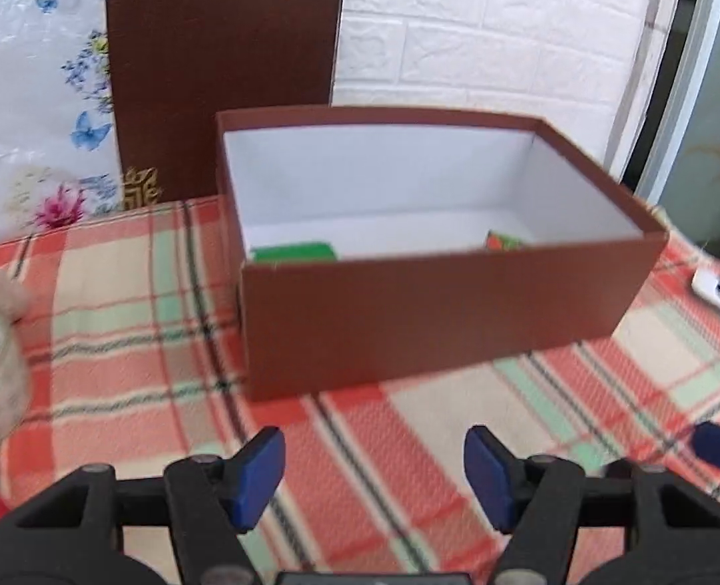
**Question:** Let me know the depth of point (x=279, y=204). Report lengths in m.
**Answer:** It's about 0.405 m away.

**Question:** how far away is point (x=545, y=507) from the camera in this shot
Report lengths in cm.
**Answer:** Looks like 7.5 cm.

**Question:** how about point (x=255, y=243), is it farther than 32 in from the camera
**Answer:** No.

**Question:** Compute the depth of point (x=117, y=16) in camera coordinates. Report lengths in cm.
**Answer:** Somewhere near 33.4 cm.

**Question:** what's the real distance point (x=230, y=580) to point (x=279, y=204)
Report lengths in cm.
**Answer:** approx 36.7 cm

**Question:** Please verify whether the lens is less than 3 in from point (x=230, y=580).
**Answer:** Yes.

